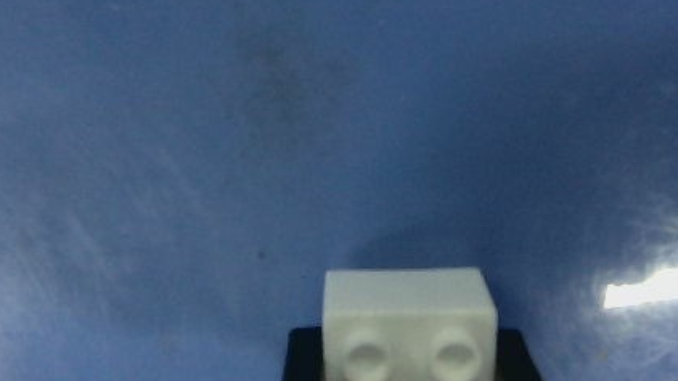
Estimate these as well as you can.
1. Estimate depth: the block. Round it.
In camera coordinates, the block has a depth of 0.14 metres.
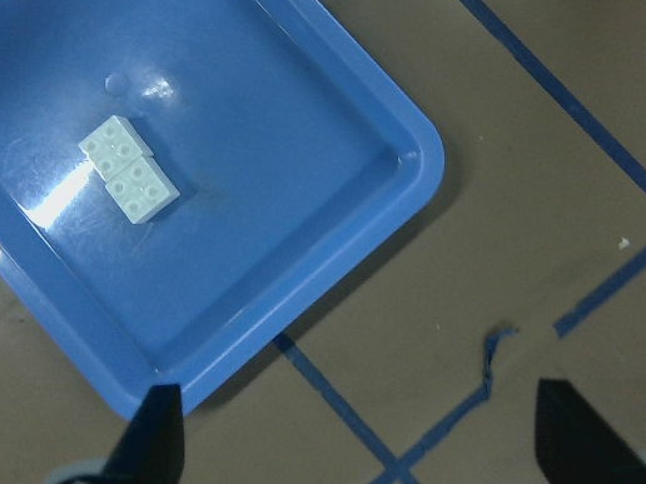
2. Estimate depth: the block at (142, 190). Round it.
In camera coordinates, the block at (142, 190) has a depth of 0.38 metres.
